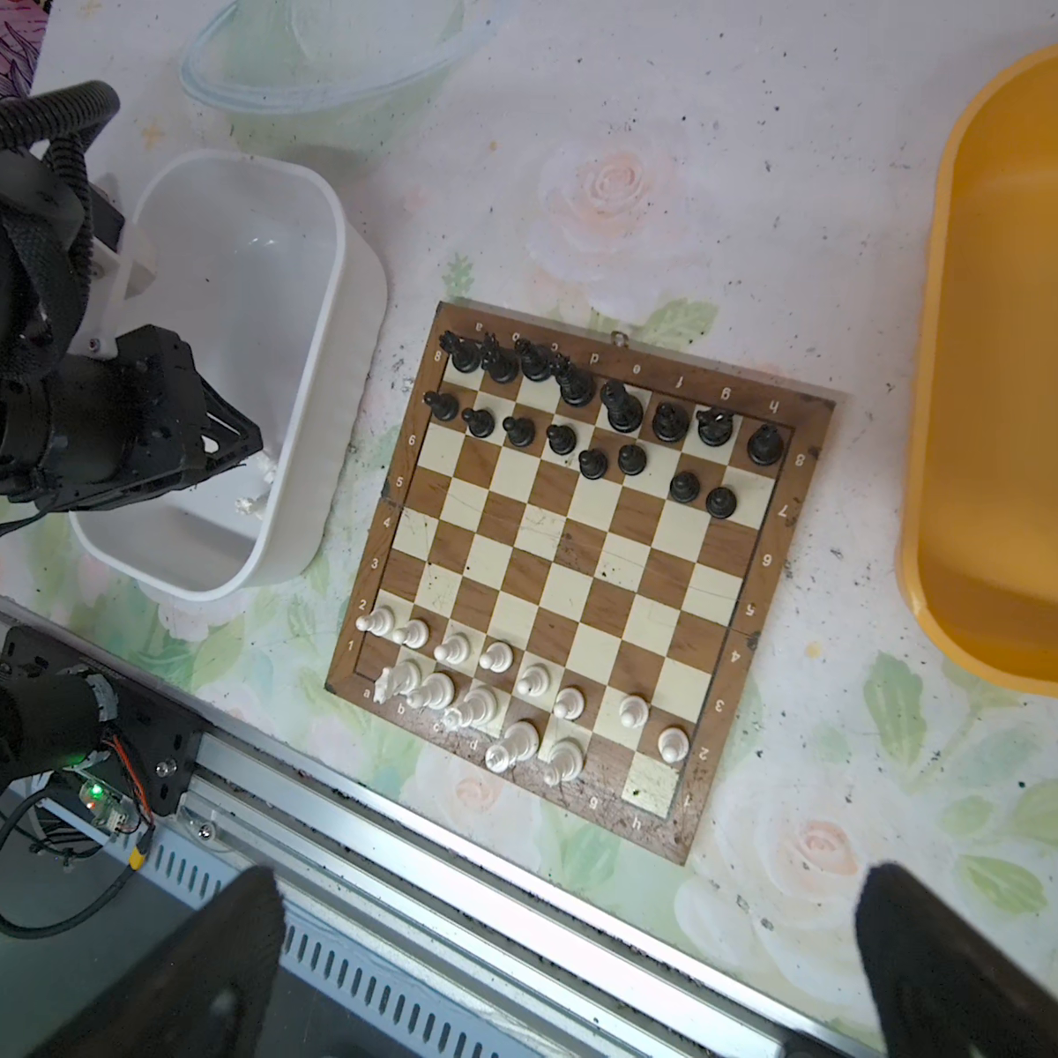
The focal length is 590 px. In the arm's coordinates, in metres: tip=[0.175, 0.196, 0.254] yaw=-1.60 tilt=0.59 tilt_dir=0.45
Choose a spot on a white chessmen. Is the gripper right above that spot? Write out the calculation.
White chessmen: pixel (526, 683)
Where the gripper would land: (692, 682)
Error right in the picture ≈ -0.086 m
Error up in the picture ≈ -0.002 m
Picture right, in the arm's axes = (cos(yaw), sin(yaw)) = (cos(-1.60), sin(-1.60)) = (-0.029, -1.000)
Picture up, in the arm's axes = (-sin(yaw), cos(yaw)) = (1.000, -0.029)
Move = error right * picture right + error up * picture up = -0.086 * (-0.029, -1.000) + (-0.002) * (1.000, -0.029) = (0.000, 0.086) m
Target = tip + move = (0.175, 0.196) + (0.000, 0.086) = (0.175, 0.282) m
Distance to move = sqrt(0.000^2 + 0.086^2) = 0.086 m
Lined up (within 0.02 m)? 0.086 >= 0.02, so no
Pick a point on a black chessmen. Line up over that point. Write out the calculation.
Black chessmen: pixel (575, 384)
Where the gripper would land: (692, 682)
Error right in the picture ≈ -0.058 m
Error up in the picture ≈ 0.150 m
Picture right, in the arm's axes = (cos(yaw), sin(yaw)) = (cos(-1.60), sin(-1.60)) = (-0.029, -1.000)
Picture up, in the arm's axes = (-sin(yaw), cos(yaw)) = (1.000, -0.029)
Move = error right * picture right + error up * picture up = -0.058 * (-0.029, -1.000) + 0.150 * (1.000, -0.029) = (0.152, 0.054) m
Target = tip + move = (0.175, 0.196) + (0.152, 0.054) = (0.327, 0.250) m
Distance to move = sqrt(0.152^2 + 0.054^2) = 0.161 m
Already lined up (within 0.02 m)? 0.161 >= 0.02, so no
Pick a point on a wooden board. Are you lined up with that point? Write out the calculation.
Wooden board: pixel (588, 571)
Where the gripper would land: (692, 682)
Error right in the picture ≈ -0.057 m
Error up in the picture ≈ 0.055 m
Picture right, in the arm's axes = (cos(yaw), sin(yaw)) = (cos(-1.60), sin(-1.60)) = (-0.029, -1.000)
Picture up, in the arm's axes = (-sin(yaw), cos(yaw)) = (1.000, -0.029)
Move = error right * picture right + error up * picture up = -0.057 * (-0.029, -1.000) + 0.055 * (1.000, -0.029) = (0.057, 0.055) m
Target = tip + move = (0.175, 0.196) + (0.057, 0.055) = (0.232, 0.251) m
Distance to move = sqrt(0.057^2 + 0.055^2) = 0.079 m
Lined up (within 0.02 m)? 0.079 >= 0.02, so no
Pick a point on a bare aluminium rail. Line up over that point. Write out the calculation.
Bare aluminium rail: pixel (473, 915)
Where the gripper would land: (692, 682)
Error right in the picture ≈ -0.135 m
Error up in the picture ≈ -0.139 m
Picture right, in the arm's axes = (cos(yaw), sin(yaw)) = (cos(-1.60), sin(-1.60)) = (-0.029, -1.000)
Picture up, in the arm's axes = (-sin(yaw), cos(yaw)) = (1.000, -0.029)
Move = error right * picture right + error up * picture up = -0.135 * (-0.029, -1.000) + (-0.139) * (1.000, -0.029) = (-0.135, 0.139) m
Target = tip + move = (0.175, 0.196) + (-0.135, 0.139) = (0.040, 0.335) m
Distance to move = sqrt((-0.135)^2 + 0.139^2) = 0.194 m
Already lined up (within 0.02 m)? 0.194 >= 0.02, so no
